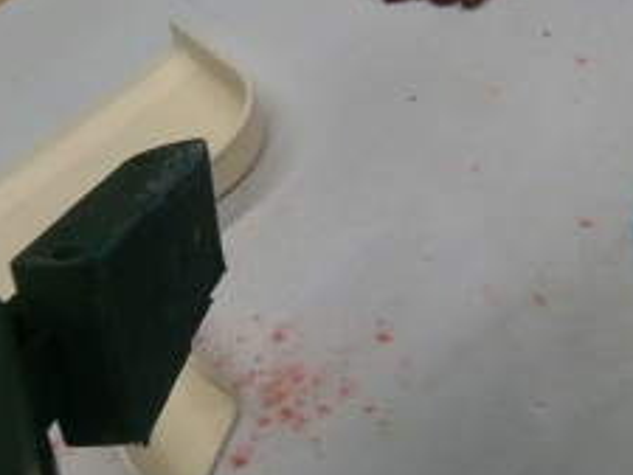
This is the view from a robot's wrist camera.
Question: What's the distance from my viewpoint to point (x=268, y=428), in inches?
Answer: 6.9

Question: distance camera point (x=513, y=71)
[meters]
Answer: 0.220

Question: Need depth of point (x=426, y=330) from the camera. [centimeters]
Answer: 17.5

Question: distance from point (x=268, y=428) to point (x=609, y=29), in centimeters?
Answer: 18.6

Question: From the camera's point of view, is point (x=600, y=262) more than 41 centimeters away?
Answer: No

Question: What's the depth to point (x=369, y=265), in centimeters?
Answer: 19.3

